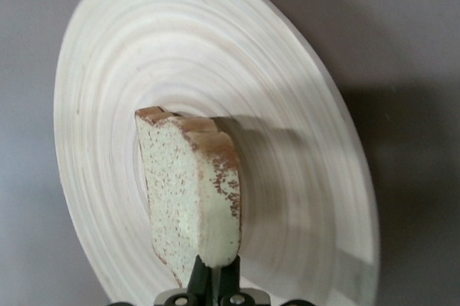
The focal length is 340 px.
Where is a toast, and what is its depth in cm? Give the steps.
Location: (190, 193)
Edges: (183, 117), (204, 264)
Size in pixels = √((204 − 183)² + (264 − 117)²) = 148 px
Real size ≈ 7.1 cm
Distance from the camera = focal length × real size ÷ size in pixels = 340 × 7.1 ÷ 148 = 16.3 cm
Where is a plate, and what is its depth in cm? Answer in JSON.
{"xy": [291, 114], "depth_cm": 16.6}
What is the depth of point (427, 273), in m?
0.173
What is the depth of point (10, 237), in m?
0.662
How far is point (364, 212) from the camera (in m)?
0.142
